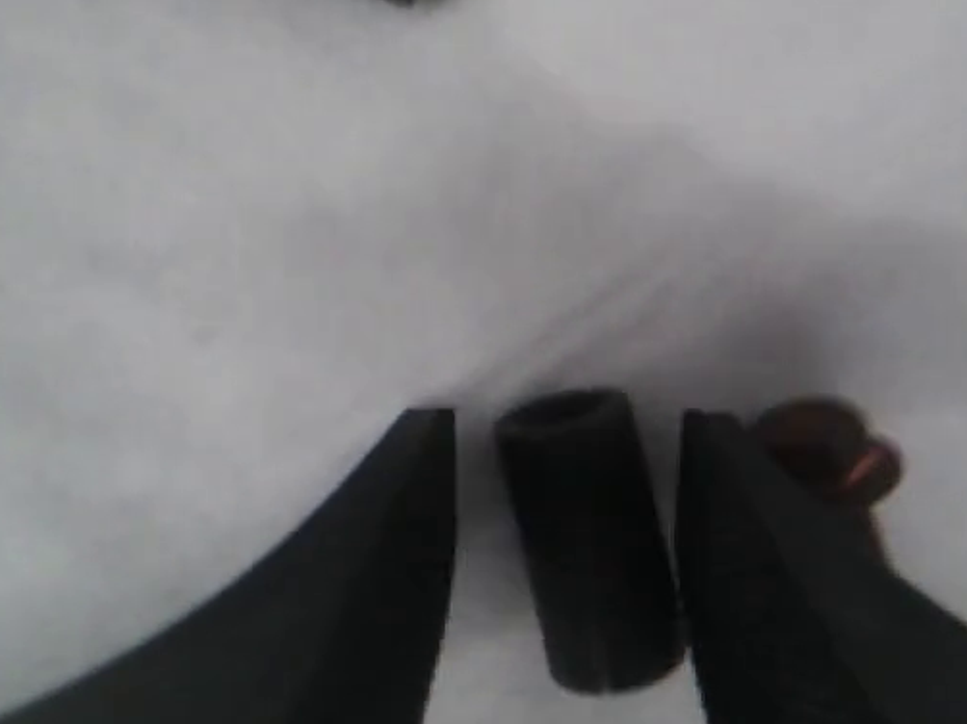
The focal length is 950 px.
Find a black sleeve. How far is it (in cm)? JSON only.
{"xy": [590, 547], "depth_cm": 11.2}
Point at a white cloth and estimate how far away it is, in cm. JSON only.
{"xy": [715, 97], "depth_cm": 12.9}
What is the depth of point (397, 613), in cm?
8.7
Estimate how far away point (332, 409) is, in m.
0.123
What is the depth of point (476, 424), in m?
0.126
